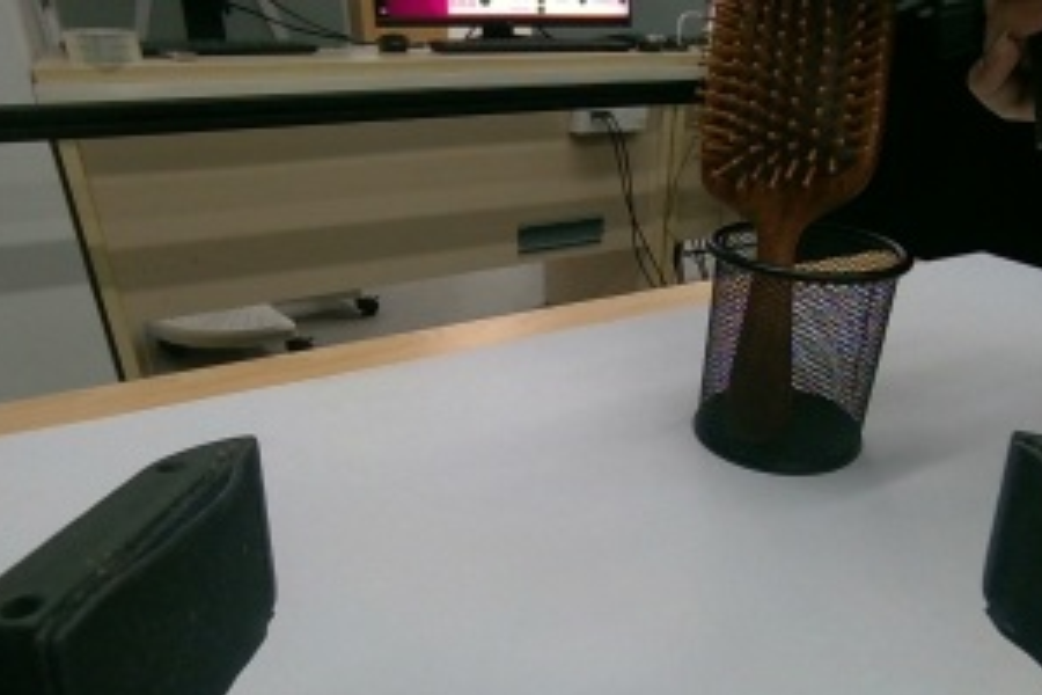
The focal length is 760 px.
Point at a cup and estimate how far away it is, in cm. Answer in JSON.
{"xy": [797, 317], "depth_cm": 31.6}
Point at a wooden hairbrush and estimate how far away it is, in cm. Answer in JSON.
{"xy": [797, 50], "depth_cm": 32.3}
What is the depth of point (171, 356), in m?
1.89
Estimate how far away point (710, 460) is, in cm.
36.1
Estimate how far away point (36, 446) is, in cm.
37.0
